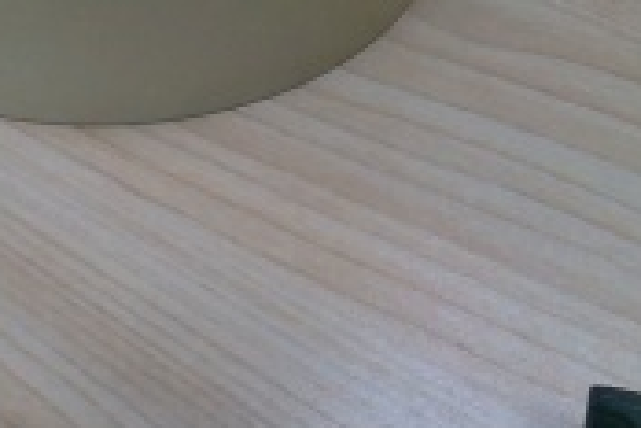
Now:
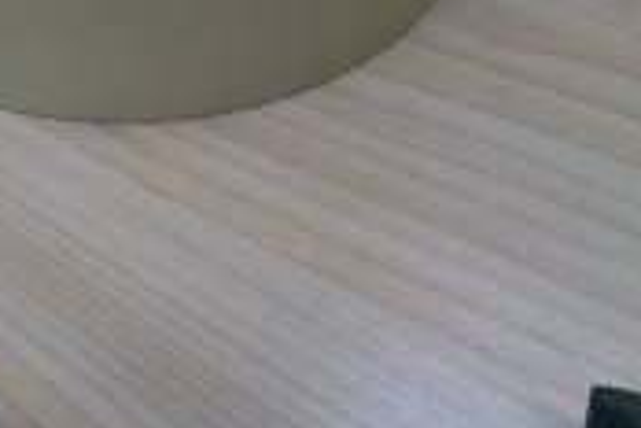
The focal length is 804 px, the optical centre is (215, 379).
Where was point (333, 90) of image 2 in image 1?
[312, 90]
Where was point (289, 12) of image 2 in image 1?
[266, 13]
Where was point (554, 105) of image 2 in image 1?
[533, 102]
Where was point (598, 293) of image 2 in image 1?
[578, 289]
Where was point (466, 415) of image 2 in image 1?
[447, 413]
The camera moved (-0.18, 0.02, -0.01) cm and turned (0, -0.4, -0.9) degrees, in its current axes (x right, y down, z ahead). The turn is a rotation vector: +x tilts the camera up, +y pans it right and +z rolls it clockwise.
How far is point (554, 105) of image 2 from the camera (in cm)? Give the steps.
In image 1: (533, 102)
Lens distortion: small
With the camera's turn undone = (533, 102) rotated by (0, 0.4, 0.9) degrees = (544, 106)
Shift in x = 544 - 554 = -10 px
Pixels from centre = 544 - 215 = 329 px
Depth = (focal length * move right - pixels from centre * move ahead) / shift = (804 * (-0.18) - 329 * (-0.01)) / (-10) = (-144.72 - (-3.29)) / (-10) = -141.43 / (-10) = 14.1 cm
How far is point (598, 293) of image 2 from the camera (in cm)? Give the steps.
In image 1: (578, 289)
Lens distortion: small
With the camera's turn undone = (578, 289) rotated by (0, 0.4, 0.9) degrees = (586, 294)
Shift in x = 586 - 598 = -12 px
Pixels from centre = 586 - 215 = 371 px
Depth = (focal length * move right - pixels from centre * move ahead) / shift = (804 * (-0.18) - 371 * (-0.01)) / (-12) = (-144.72 - (-3.71)) / (-12) = -141.01 / (-12) = 11.8 cm
